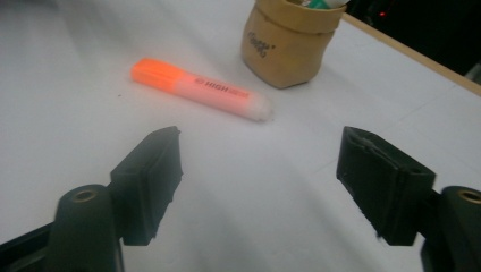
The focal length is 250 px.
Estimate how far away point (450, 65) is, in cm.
129.7
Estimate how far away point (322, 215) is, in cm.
15.3
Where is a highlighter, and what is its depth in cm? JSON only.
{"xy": [152, 71], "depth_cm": 20.4}
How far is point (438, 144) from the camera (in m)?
0.223
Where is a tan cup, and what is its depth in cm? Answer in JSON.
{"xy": [289, 30], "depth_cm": 19.9}
